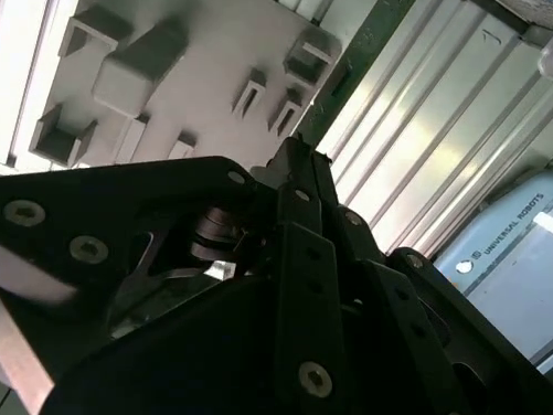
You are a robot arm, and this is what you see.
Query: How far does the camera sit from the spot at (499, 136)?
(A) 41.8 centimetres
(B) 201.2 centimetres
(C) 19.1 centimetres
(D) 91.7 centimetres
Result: A
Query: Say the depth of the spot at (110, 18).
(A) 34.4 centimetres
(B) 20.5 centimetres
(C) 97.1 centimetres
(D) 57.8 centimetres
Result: A
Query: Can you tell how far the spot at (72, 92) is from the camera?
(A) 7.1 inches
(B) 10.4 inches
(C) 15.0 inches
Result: C
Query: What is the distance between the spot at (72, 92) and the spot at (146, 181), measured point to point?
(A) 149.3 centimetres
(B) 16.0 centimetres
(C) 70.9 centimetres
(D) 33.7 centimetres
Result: D
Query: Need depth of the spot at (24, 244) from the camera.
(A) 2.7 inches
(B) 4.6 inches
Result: A
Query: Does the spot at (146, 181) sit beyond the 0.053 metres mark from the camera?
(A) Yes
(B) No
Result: A
